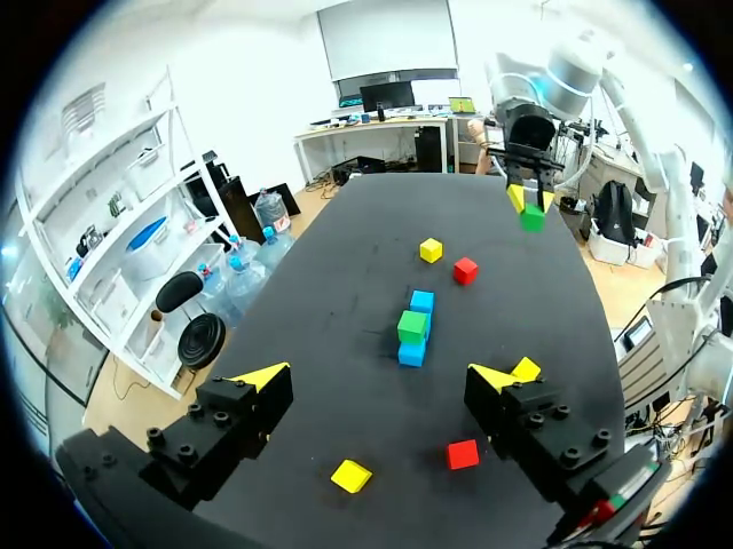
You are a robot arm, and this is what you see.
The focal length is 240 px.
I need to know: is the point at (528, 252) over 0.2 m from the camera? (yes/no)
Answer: yes
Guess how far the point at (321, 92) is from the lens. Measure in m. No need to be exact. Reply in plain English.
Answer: 2.5 m, roughly.
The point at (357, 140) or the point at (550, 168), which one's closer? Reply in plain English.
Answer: The point at (550, 168), it seems.
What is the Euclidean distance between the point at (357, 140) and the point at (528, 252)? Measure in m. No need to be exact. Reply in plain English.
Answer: Just about 3.3 m.
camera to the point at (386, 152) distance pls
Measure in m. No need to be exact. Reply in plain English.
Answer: That's 3.0 m.
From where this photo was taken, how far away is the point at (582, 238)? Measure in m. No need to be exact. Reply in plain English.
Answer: Roughly 1.5 m from the viewpoint.
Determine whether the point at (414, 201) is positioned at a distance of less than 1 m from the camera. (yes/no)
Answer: yes
